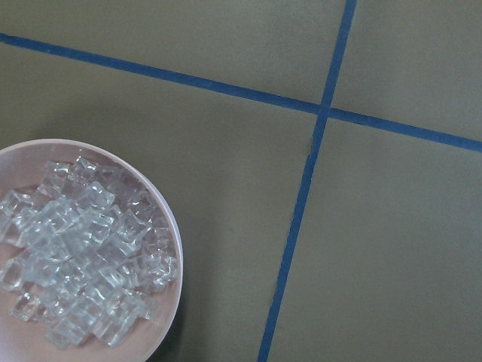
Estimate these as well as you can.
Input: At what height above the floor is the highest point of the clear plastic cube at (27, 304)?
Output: 1.9 in
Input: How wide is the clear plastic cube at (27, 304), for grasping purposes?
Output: 0.8 in
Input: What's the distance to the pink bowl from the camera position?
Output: 11.6 in
